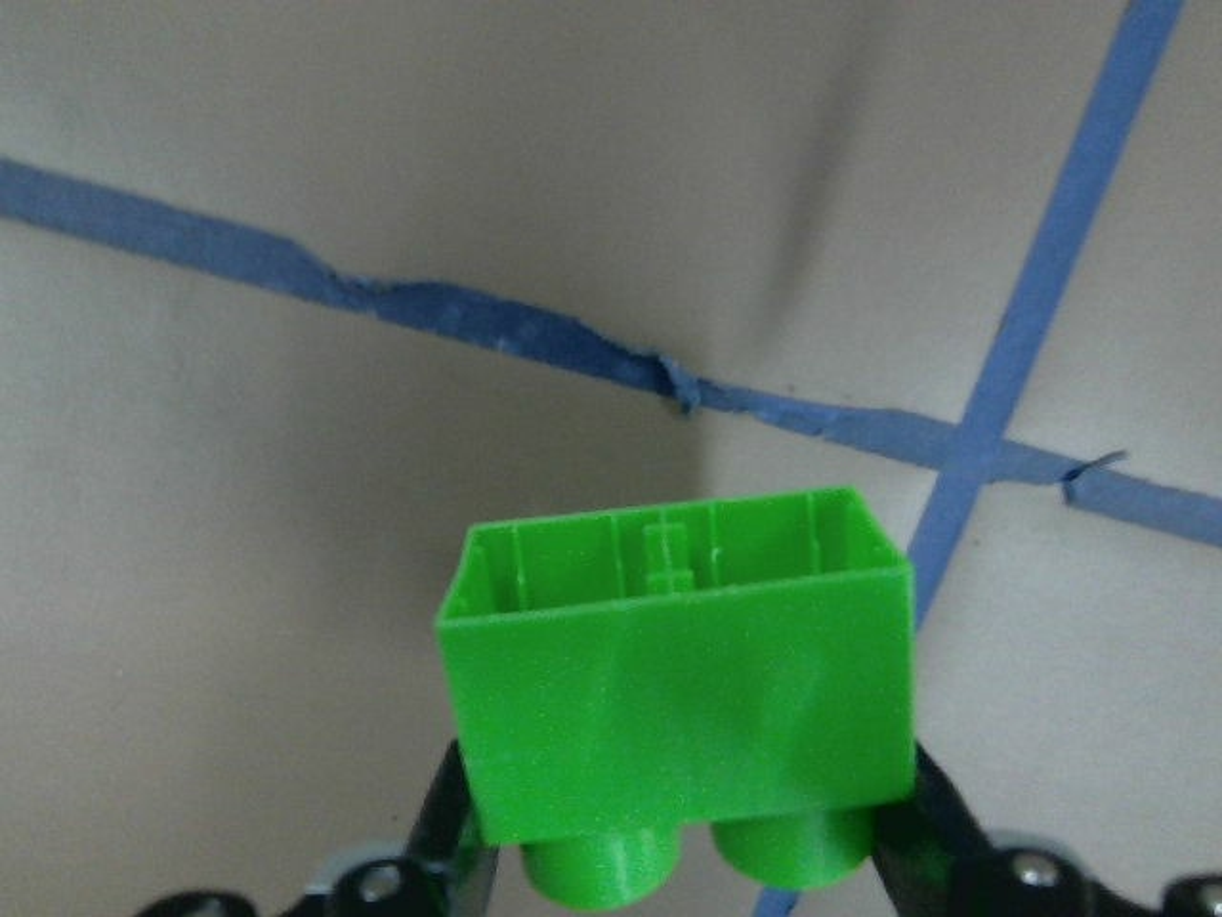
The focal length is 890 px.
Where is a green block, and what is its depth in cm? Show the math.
Location: (680, 663)
Endpoints: (459, 724), (911, 677)
Apparent size = sqrt((911 - 459)^2 + (724 - 677)^2) = 454 px
Physical size ≈ 6.0 cm
Distance = focal length * physical size / apparent size = 890 * 6.0 / 454 = 11.8 cm
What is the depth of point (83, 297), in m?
0.163
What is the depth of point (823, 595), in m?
0.113
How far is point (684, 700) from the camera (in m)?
0.117
